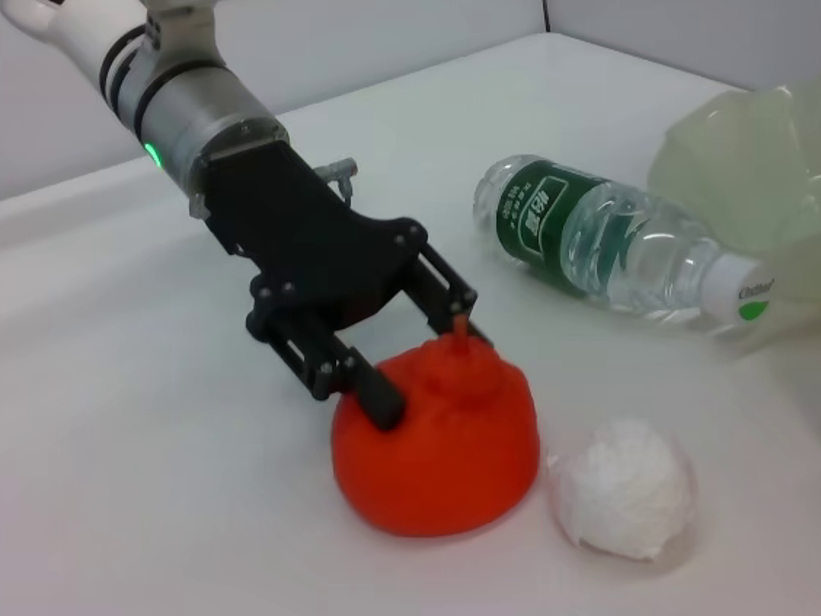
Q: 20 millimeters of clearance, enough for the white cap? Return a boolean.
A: False
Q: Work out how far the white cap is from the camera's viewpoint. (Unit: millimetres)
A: 392 millimeters
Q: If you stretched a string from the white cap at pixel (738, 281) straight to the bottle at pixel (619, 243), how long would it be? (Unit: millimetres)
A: 65 millimeters
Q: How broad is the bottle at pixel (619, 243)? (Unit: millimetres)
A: 59 millimeters
